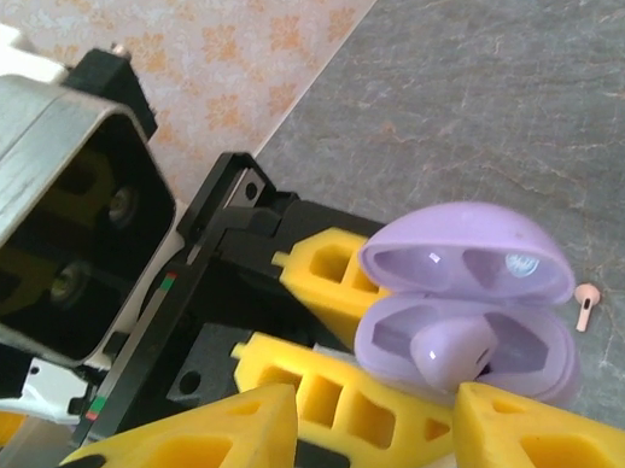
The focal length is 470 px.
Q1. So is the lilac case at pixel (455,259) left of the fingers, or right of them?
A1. From what I can see, right.

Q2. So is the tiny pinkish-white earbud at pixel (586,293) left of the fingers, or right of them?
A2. From what I can see, right.

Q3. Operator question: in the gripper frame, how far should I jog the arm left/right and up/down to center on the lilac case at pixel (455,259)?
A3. The in-plane displacement from the gripper axis to the lilac case at pixel (455,259) amounts to 1.7 centimetres to the right and 2.4 centimetres up.

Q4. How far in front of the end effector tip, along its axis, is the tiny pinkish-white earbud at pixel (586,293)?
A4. Looks like 20.6 centimetres.

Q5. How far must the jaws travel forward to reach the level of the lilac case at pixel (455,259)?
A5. Close to 1.6 centimetres.

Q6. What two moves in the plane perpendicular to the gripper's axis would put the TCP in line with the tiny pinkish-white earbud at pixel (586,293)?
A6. You'd move 14.9 centimetres to the right and 11.3 centimetres down.

